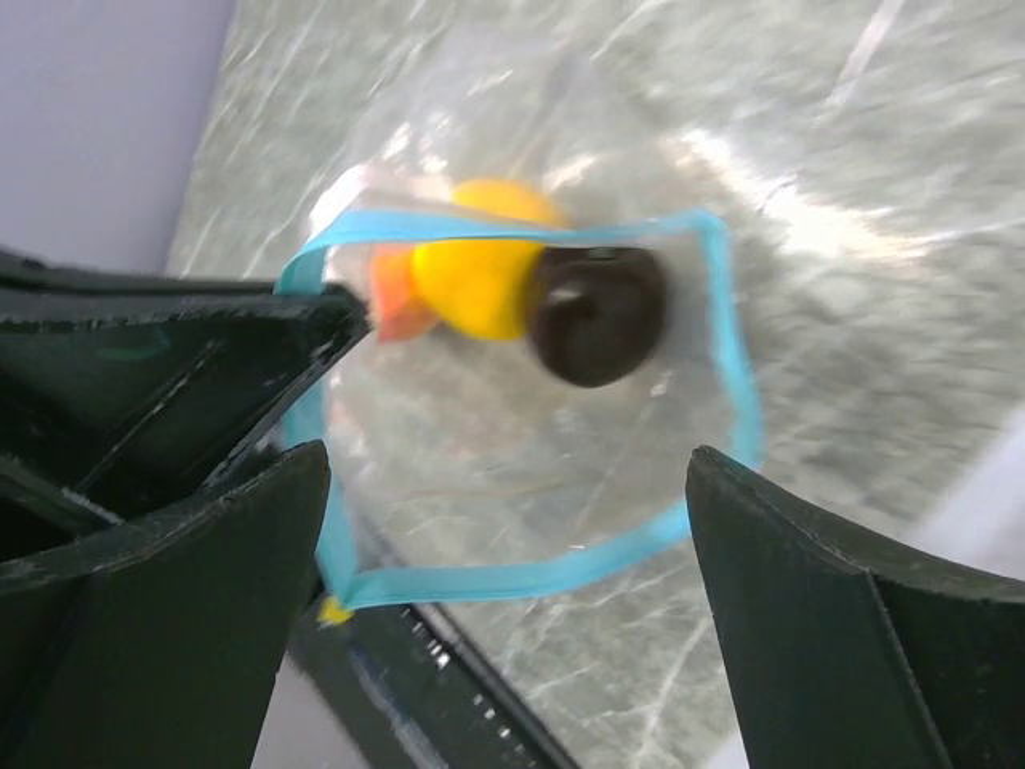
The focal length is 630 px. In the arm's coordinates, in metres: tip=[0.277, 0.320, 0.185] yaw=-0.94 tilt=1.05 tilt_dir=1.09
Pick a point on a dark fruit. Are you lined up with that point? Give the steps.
Dark fruit: at (596, 300)
Spot straight below the gripper: (744, 427)
Gap right in the picture ≈ -0.031 m
Gap up in the picture ≈ 0.051 m
Picture right, in the arm's axes = (cos(yaw), sin(yaw)) = (cos(-0.94), sin(-0.94)) = (0.590, -0.808)
Picture up, in the arm's axes = (-sin(yaw), cos(yaw)) = (0.808, 0.590)
Move = gap right × picture right + gap up × picture up = -0.031 × (0.590, -0.808) + 0.051 × (0.808, 0.590) = (0.023, 0.055) m
Goal = tip + move = (0.277, 0.320) + (0.023, 0.055) = (0.300, 0.375) m
Length of the move = √(0.023² + 0.055²) = 0.060 m
Lined up (within 0.02 m)? 0.060 ≥ 0.02, so no
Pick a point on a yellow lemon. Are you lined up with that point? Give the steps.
Yellow lemon: at (471, 281)
Spot straight below the gripper: (744, 427)
Gap right in the picture ≈ -0.097 m
Gap up in the picture ≈ 0.066 m
Picture right, in the arm's axes = (cos(yaw), sin(yaw)) = (cos(-0.94), sin(-0.94)) = (0.590, -0.808)
Picture up, in the arm's axes = (-sin(yaw), cos(yaw)) = (0.808, 0.590)
Move = gap right × picture right + gap up × picture up = -0.097 × (0.590, -0.808) + 0.066 × (0.808, 0.590) = (-0.004, 0.117) m
Goal = tip + move = (0.277, 0.320) + (-0.004, 0.117) = (0.273, 0.437) m
Length of the move = √((-0.004)² + 0.117²) = 0.117 m
Lined up (within 0.02 m)? 0.117 ≥ 0.02, so no
